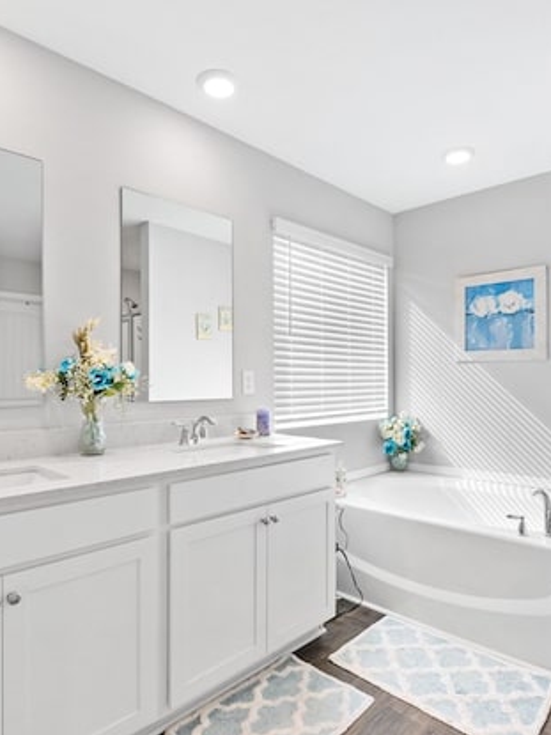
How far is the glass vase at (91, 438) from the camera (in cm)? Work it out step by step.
Edge pixels: (93, 415), (93, 455)
True span: about 15.4 cm
Apparent span = 455 - 415 = 40 px
Focal length: about 500 px
Depth = focal length * true span / apparent span = 500 * 15.4 / 40 = 192.5 cm
